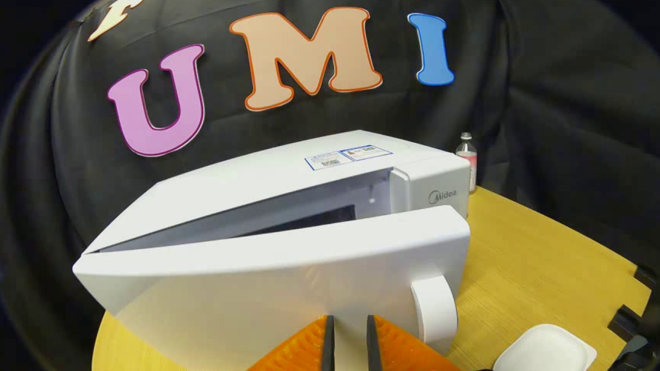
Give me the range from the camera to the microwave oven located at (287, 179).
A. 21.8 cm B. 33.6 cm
A
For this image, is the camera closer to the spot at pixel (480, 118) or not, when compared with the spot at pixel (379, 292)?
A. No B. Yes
A
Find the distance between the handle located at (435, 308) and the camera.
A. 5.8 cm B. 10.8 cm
B
